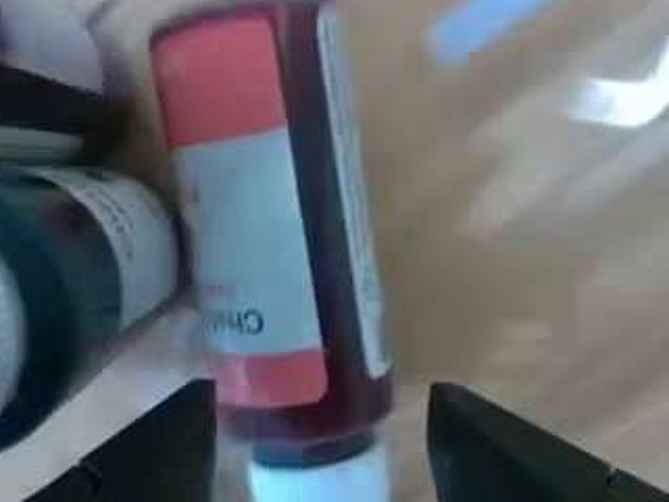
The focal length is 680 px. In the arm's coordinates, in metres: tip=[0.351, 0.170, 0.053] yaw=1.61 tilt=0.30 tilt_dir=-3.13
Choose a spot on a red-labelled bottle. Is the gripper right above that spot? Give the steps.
Red-labelled bottle: at (280, 251)
Spot straight below the gripper: (334, 411)
Error right in the image ~ -0.009 m
Error up in the image ~ 0.027 m
Image right, in the arm's axes = (cos(yaw), sin(yaw)) = (cos(1.61), sin(1.61)) = (-0.039, 0.999)
Image up, in the arm's axes = (-sin(yaw), cos(yaw)) = (-0.999, -0.039)
Move = error right * image right + error up * image up = -0.009 * (-0.039, 0.999) + 0.027 * (-0.999, -0.039) = (-0.027, -0.010) m
New position = tip + move = (0.351, 0.170) + (-0.027, -0.010) = (0.324, 0.160) m
Distance to move = sqrt((-0.027)**2 + (-0.010)**2) = 0.029 m
Lined up (within 0.02 m)? 0.029 >= 0.02, so no
